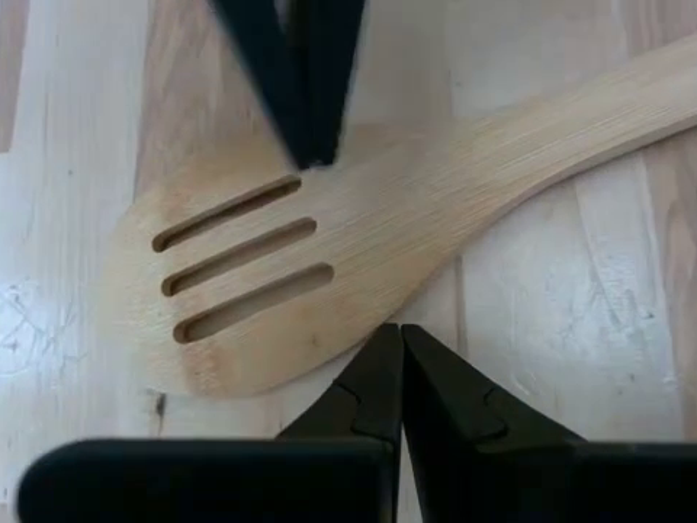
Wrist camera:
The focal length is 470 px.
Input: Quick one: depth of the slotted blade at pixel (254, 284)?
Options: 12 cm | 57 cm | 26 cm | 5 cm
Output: 12 cm
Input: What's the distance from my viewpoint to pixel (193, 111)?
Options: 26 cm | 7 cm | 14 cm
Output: 14 cm
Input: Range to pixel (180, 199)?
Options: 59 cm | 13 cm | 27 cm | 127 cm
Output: 13 cm
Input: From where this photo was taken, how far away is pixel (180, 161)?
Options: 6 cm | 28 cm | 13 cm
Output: 13 cm
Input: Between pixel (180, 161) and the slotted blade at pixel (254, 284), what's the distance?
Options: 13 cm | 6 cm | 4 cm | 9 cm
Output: 4 cm
